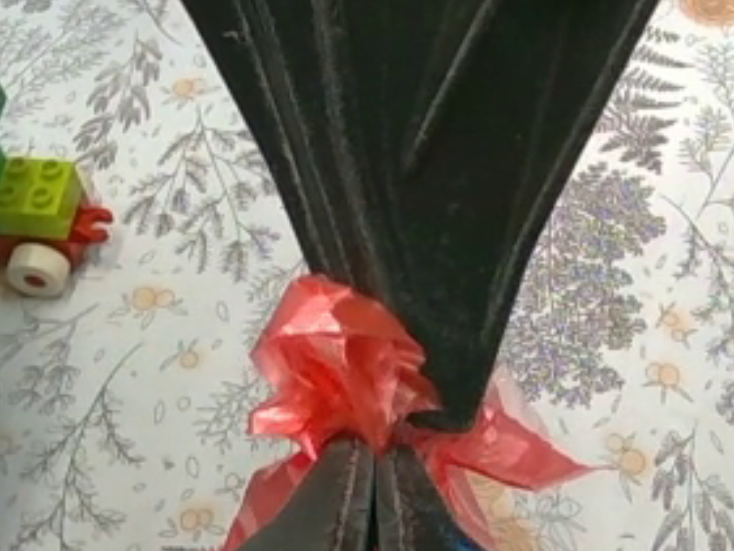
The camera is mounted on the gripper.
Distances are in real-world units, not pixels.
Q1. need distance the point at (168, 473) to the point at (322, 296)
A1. 12.6 in

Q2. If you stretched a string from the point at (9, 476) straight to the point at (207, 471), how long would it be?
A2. 3.4 in

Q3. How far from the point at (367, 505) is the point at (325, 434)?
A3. 1.1 in

